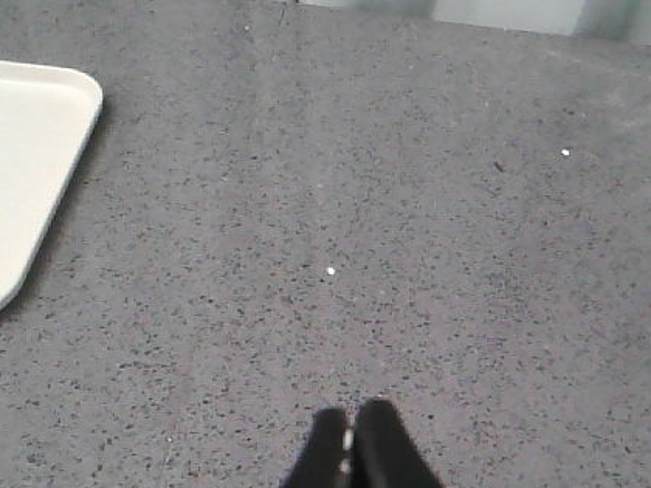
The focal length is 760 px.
**Question:** is pixel (163,440) further away than 50 cm from cam
**Answer:** no

**Question:** Is pixel (90,329) further away from the camera than pixel (461,175)?
**Answer:** no

**Question:** Estimate depth: pixel (510,99). I need it in centimetres.
**Answer:** 56.6 cm

**Question:** Let me know how far beyond pixel (386,333) pixel (465,126) sits along the viewing direction. I need it in centimetres.
**Answer:** 13.8 cm

